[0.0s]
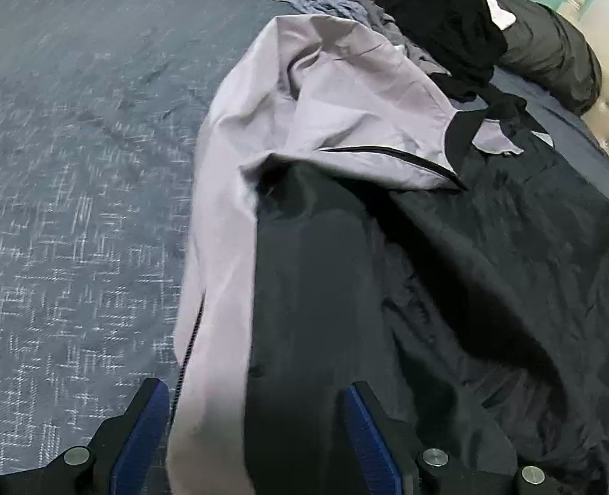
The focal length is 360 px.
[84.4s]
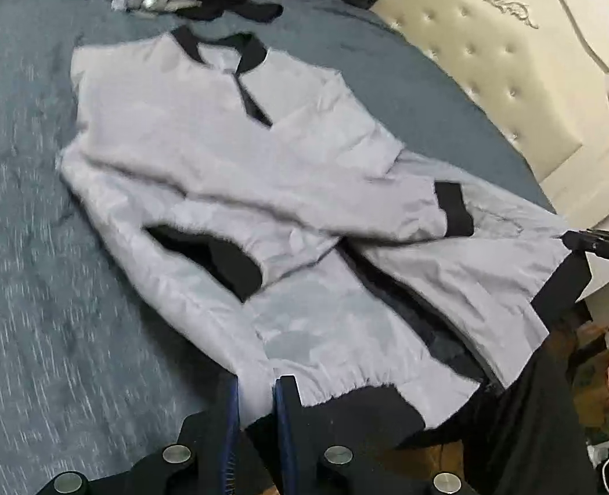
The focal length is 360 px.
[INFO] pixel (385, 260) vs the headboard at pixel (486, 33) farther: the headboard at pixel (486, 33)
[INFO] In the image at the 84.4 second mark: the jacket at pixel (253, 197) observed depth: 12.9 inches
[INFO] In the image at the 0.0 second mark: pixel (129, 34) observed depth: 12.9 inches
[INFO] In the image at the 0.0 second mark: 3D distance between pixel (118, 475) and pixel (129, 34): 17.2 inches
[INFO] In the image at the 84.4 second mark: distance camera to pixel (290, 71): 21.7 inches
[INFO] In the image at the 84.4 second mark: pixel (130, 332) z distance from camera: 9.3 inches
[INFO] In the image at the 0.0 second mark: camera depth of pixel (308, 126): 10.1 inches
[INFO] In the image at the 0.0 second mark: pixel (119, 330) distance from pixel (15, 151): 6.6 inches
